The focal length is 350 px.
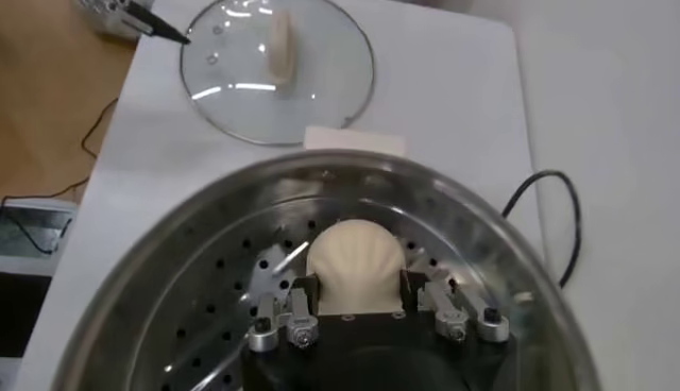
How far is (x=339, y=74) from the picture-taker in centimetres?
51.4

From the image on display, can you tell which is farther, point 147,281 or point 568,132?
point 568,132

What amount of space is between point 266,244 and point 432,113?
14.10 inches

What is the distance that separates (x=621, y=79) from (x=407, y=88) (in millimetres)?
260

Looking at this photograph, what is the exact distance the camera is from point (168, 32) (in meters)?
0.355

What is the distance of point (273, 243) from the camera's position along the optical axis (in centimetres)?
27.9

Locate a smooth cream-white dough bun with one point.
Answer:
(356, 266)

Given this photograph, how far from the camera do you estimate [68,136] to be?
118.5cm

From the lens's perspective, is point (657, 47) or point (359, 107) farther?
point (359, 107)

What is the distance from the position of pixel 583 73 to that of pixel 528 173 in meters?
0.146

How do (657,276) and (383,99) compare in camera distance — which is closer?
(657,276)

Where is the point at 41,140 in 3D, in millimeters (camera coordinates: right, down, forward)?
(-1014, -207, 1167)

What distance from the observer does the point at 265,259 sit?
0.900 feet

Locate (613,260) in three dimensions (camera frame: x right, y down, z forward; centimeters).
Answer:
(28.8, 6.2, 36.8)

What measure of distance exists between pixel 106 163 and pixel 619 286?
60.2cm

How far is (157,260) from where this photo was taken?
0.710 feet

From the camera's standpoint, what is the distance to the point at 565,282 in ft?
1.389

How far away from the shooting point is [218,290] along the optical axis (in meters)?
0.261
